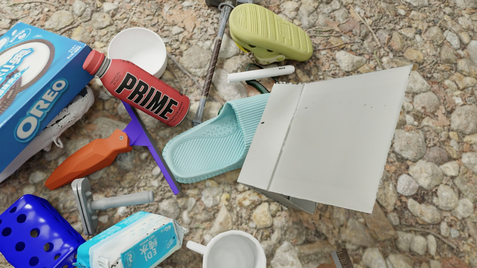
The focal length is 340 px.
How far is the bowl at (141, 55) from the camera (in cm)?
63.3
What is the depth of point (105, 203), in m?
0.520
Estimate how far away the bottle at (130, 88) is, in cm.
56.5
